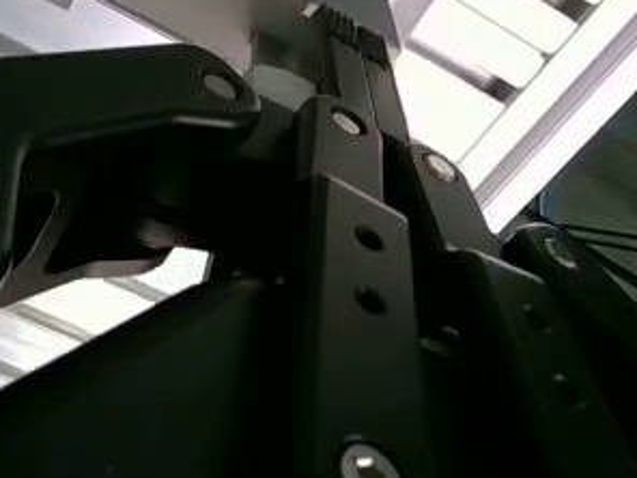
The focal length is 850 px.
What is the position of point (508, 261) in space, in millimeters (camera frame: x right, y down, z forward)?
(27, 3, 125)

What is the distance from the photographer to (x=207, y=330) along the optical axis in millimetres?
83

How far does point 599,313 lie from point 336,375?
2.04 inches

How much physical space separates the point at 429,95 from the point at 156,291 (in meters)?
0.149

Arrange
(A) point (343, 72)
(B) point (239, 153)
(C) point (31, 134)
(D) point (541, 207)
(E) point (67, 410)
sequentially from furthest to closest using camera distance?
(D) point (541, 207), (A) point (343, 72), (B) point (239, 153), (C) point (31, 134), (E) point (67, 410)

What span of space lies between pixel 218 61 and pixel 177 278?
266mm

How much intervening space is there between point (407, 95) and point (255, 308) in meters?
0.239

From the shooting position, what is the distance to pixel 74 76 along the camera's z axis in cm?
10.2

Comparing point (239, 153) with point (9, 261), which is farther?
point (239, 153)

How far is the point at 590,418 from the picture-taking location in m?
0.088

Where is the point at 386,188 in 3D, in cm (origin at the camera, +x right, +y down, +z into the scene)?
(1.0, -0.8, 13.0)

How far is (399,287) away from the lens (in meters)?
0.093

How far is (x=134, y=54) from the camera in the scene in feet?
0.366

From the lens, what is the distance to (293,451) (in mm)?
68

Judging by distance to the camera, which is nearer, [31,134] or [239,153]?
[31,134]

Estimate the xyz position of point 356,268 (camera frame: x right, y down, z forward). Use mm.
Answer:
(4, 3, 92)

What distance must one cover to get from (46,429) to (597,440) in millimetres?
51

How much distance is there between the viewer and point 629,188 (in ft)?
4.732

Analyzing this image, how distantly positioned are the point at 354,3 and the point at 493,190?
0.117 m

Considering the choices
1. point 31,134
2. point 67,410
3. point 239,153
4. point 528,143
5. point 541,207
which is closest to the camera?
point 67,410

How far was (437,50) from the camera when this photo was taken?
0.306 metres

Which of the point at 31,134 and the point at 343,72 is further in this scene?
the point at 343,72

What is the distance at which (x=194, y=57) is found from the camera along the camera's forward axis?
118mm
